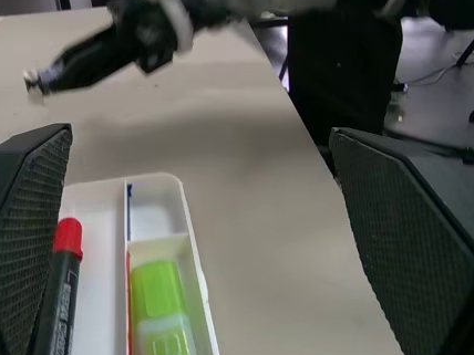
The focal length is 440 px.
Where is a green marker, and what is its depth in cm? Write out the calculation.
Position in the image: (166, 354)
Edges: (134, 328), (187, 317)
Apparent size = sqrt((187 - 134)**2 + (328 - 317)**2) = 54 px
Physical size ~ 2.5 cm
Depth = focal length * physical size / apparent size = 440 * 2.5 / 54 = 20.4 cm
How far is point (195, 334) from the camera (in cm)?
20.4
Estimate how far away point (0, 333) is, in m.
0.064
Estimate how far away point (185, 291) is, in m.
0.226
